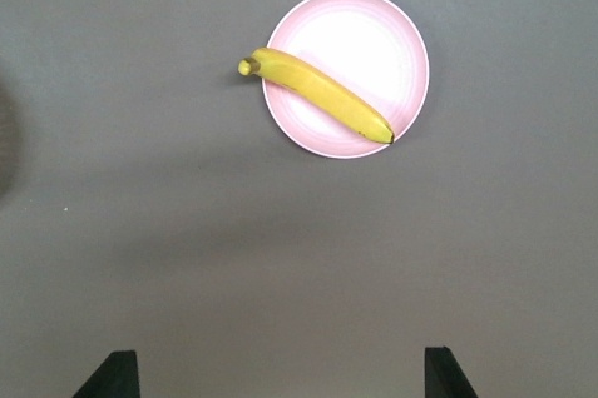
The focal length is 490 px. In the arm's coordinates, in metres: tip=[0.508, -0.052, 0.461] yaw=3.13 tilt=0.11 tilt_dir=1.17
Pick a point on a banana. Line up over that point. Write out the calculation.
Banana: pixel (276, 65)
Spot straight below the gripper: (316, 150)
Error right in the image ≈ -0.042 m
Error up in the image ≈ 0.102 m
Image right, in the arm's axes = (cos(yaw), sin(yaw)) = (cos(3.13), sin(3.13)) = (-1.000, 0.012)
Image up, in the arm's axes = (-sin(yaw), cos(yaw)) = (-0.012, -1.000)
Move = error right · image right + error up · image up = -0.042 · (-1.000, 0.012) + 0.102 · (-0.012, -1.000) = (0.041, -0.103) m
New position = tip + move = (0.508, -0.052) + (0.041, -0.103) = (0.549, -0.155) m
Distance to move = √(0.041² + (-0.103)²) = 0.111 m
Lined up to begin with (within 0.02 m)? 0.111 ≥ 0.02, so no
